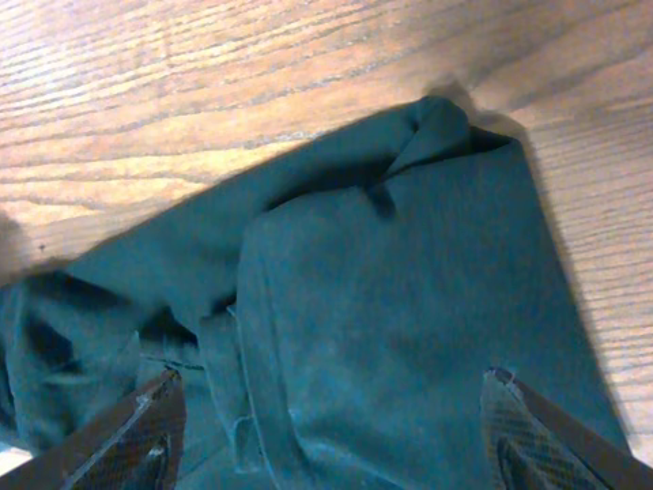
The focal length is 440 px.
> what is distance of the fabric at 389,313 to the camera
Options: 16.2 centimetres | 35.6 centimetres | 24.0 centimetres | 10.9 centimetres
24.0 centimetres
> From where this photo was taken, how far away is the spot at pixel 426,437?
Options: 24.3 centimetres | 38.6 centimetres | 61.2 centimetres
24.3 centimetres
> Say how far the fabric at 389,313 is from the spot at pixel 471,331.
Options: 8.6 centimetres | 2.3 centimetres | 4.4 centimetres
4.4 centimetres
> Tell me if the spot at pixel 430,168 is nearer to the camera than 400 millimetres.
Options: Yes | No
Yes
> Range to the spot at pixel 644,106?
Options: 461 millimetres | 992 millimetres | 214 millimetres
214 millimetres
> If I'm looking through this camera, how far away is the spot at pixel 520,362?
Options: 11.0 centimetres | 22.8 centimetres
22.8 centimetres
